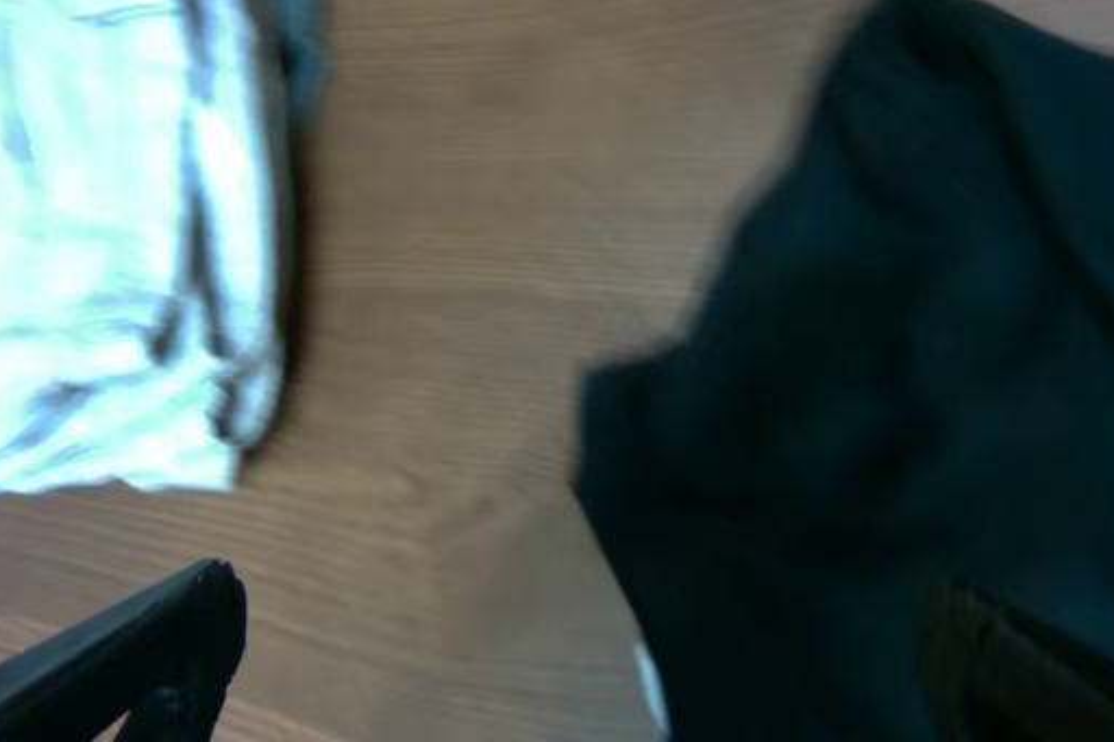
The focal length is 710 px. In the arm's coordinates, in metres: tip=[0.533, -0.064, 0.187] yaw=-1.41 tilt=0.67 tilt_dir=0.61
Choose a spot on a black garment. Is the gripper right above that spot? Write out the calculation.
Black garment: pixel (960, 397)
Where the gripper would land: (736, 505)
Offset right in the picture ~ 0.081 m
Offset up in the picture ~ 0.041 m
Picture right, in the arm's axes = (cos(yaw), sin(yaw)) = (cos(-1.41), sin(-1.41)) = (0.160, -0.987)
Picture up, in the arm's axes = (-sin(yaw), cos(yaw)) = (0.987, 0.160)
Move = offset right * picture right + offset up * picture up = 0.081 * (0.160, -0.987) + 0.041 * (0.987, 0.160) = (0.053, -0.073) m
Goal = tip + move = (0.533, -0.064) + (0.053, -0.073) = (0.586, -0.137) m
Distance to move = sqrt(0.053**2 + (-0.073)**2) = 0.090 m
Lined up (within 0.02 m)? 0.090 >= 0.02, so no
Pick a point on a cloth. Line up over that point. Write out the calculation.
Cloth: pixel (85, 196)
Where the gripper would land: (736, 505)
Offset right in the picture ~ -0.271 m
Offset up in the picture ~ 0.127 m
Picture right, in the arm's axes = (cos(yaw), sin(yaw)) = (cos(-1.41), sin(-1.41)) = (0.160, -0.987)
Picture up, in the arm's axes = (-sin(yaw), cos(yaw)) = (0.987, 0.160)
Move = offset right * picture right + offset up * picture up = -0.271 * (0.160, -0.987) + 0.127 * (0.987, 0.160) = (0.082, 0.288) m
Goal = tip + move = (0.533, -0.064) + (0.082, 0.288) = (0.615, 0.224) m
Distance to move = sqrt(0.082**2 + 0.288**2) = 0.299 m
Lined up before the move (within 0.02 m)? 0.299 >= 0.02, so no
